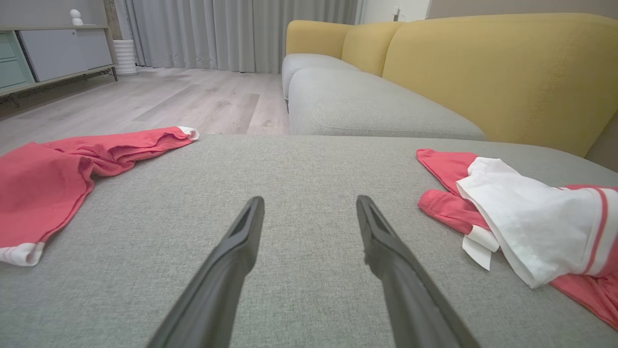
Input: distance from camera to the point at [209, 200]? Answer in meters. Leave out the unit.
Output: 0.246
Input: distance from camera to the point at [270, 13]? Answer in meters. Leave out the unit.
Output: 3.048
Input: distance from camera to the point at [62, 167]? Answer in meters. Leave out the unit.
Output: 0.229
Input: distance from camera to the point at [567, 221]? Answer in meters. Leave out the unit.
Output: 0.187
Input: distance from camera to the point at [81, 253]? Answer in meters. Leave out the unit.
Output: 0.184
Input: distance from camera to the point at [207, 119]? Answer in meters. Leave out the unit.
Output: 1.560
